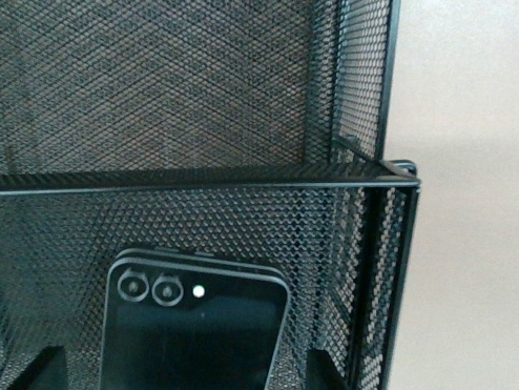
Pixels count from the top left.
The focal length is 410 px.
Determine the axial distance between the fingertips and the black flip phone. 0.010 m
